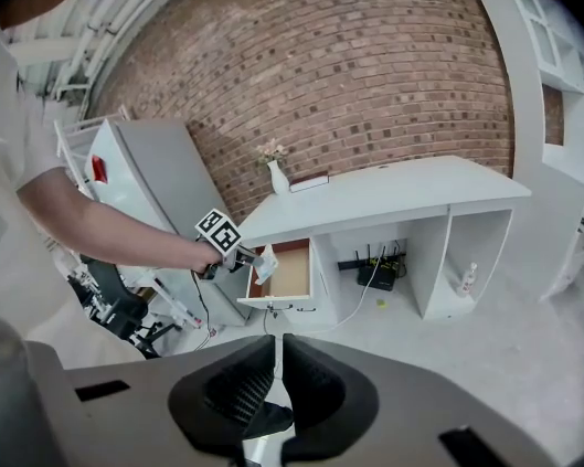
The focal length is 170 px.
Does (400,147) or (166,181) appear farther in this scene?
(400,147)

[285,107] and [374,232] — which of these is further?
[374,232]

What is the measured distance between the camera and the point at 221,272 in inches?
14.81

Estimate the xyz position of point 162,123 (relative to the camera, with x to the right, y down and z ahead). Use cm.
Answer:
(-78.9, -72.8, 78.4)

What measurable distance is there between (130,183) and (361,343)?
61.46 inches

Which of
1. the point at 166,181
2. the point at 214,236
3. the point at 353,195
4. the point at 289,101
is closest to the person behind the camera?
the point at 214,236

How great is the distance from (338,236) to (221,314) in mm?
1070

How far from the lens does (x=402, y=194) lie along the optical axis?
581 mm

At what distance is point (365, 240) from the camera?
1.160 m

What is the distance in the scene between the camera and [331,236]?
119.9 centimetres

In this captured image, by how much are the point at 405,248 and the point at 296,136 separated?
42.98 inches

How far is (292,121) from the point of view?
963 millimetres

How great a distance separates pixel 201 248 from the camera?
32.5 centimetres

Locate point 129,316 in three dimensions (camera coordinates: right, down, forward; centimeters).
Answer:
(-128.6, 64.1, 87.2)

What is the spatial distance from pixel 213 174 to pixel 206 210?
1.124ft

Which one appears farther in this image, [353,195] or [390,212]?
[353,195]

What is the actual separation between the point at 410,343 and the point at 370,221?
0.797 m

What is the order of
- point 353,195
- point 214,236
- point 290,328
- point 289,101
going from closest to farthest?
point 214,236 < point 353,195 < point 289,101 < point 290,328

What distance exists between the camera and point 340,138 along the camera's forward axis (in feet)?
3.182

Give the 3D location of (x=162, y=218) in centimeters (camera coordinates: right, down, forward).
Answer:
(-68.1, -9.6, 74.0)

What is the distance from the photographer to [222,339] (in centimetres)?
114.3

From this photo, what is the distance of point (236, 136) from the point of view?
104.9 cm

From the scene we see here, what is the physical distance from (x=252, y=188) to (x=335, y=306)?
3.301ft
